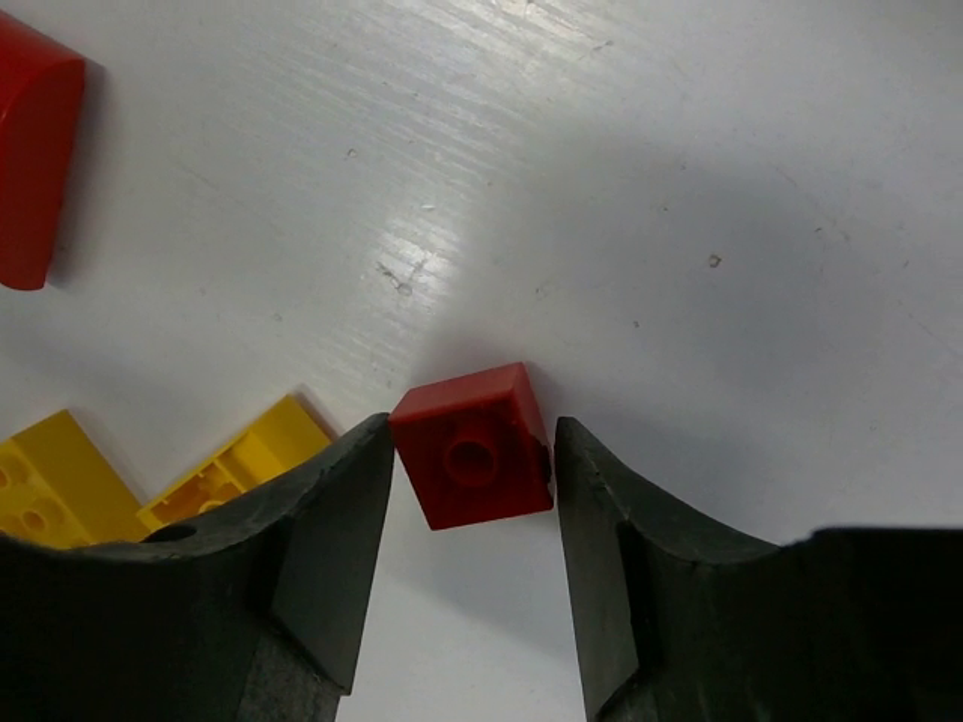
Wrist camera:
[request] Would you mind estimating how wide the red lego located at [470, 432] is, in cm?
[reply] ~3.5 centimetres
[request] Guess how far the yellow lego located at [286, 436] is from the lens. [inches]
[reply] ~6.2 inches
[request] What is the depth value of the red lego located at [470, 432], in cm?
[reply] ~13.6 centimetres
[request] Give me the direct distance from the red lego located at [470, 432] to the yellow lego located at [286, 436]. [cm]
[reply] ~5.4 centimetres
